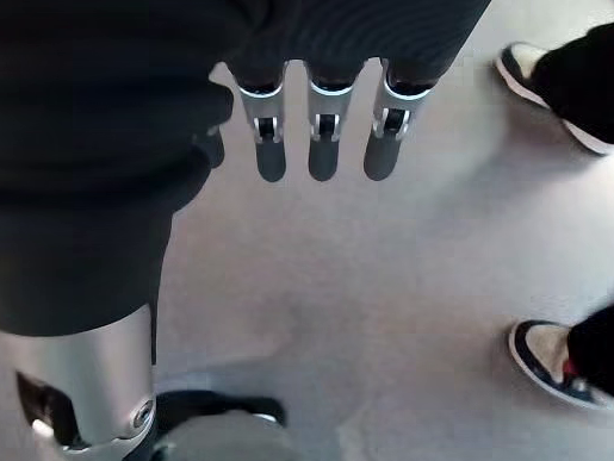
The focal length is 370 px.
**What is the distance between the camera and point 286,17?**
0.076 meters

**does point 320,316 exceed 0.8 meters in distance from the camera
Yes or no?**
no

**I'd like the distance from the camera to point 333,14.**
0.079 meters

